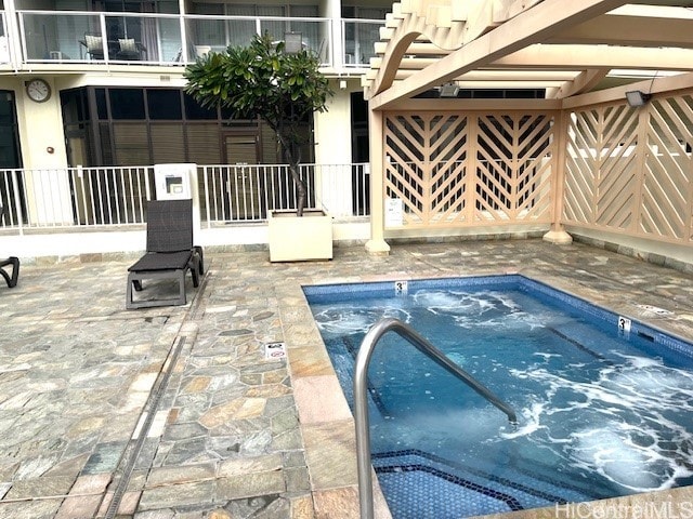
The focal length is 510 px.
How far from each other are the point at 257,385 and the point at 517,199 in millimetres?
7174

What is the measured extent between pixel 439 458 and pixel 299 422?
931 mm

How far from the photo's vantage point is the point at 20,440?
2996mm

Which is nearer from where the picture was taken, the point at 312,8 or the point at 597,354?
the point at 597,354

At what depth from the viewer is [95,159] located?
11.3 meters

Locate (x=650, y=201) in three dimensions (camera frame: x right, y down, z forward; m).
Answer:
(4.35, -0.83, 7.25)

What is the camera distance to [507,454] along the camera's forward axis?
3.28 m

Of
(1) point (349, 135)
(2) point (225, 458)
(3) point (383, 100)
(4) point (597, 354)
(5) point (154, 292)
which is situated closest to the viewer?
(2) point (225, 458)

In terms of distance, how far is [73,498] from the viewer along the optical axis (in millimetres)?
2443

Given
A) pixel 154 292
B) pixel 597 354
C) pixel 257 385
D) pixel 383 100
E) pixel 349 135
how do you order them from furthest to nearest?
pixel 349 135, pixel 383 100, pixel 154 292, pixel 597 354, pixel 257 385

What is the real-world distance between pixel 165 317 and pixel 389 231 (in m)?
5.28

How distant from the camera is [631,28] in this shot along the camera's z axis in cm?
398

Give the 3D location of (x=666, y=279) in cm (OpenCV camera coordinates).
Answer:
(415, 26, 656)

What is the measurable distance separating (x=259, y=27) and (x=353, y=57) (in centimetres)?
221

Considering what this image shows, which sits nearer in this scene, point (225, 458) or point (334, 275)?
point (225, 458)

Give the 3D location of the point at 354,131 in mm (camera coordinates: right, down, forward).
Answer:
(199, -3137, 12367)

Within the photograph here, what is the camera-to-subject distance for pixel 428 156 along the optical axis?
29.2 ft

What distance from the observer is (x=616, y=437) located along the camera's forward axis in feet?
11.5

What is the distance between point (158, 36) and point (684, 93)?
10.1m

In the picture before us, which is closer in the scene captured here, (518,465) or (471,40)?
(518,465)

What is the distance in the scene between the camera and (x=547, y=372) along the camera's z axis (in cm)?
461

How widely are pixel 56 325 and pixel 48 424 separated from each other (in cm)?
226

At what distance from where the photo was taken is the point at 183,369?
3.98 meters
